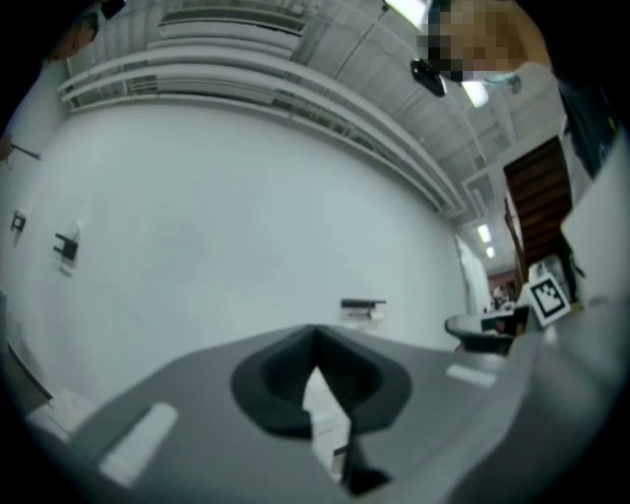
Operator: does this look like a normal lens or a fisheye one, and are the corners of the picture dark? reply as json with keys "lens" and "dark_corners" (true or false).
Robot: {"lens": "fisheye", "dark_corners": true}
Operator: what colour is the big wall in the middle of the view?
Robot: the big wall is white.
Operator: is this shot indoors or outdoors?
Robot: it's indoors, in a room with exposed pipes or ducts along the ceiling.
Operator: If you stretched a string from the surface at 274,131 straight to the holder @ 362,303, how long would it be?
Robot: 144.8 cm
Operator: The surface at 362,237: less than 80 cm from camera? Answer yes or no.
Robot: no
